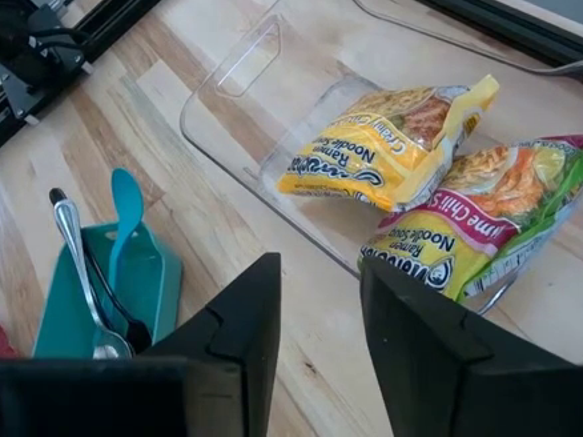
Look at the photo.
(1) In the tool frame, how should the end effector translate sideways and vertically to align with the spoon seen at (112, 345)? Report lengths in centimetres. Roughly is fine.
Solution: left by 16 centimetres, down by 19 centimetres
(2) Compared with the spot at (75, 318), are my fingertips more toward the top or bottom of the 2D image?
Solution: top
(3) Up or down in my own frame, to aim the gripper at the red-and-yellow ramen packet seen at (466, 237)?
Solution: down
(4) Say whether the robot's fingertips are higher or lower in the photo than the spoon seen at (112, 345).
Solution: higher
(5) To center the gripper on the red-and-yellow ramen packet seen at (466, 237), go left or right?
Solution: right
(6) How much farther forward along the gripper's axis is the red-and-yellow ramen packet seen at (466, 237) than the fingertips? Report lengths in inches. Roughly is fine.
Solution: approx. 4 inches
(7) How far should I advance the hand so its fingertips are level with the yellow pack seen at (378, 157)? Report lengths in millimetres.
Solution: approx. 175 millimetres
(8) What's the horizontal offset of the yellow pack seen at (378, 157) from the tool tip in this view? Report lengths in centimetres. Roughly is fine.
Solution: right by 5 centimetres
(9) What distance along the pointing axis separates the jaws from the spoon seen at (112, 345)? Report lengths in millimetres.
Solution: approx. 205 millimetres
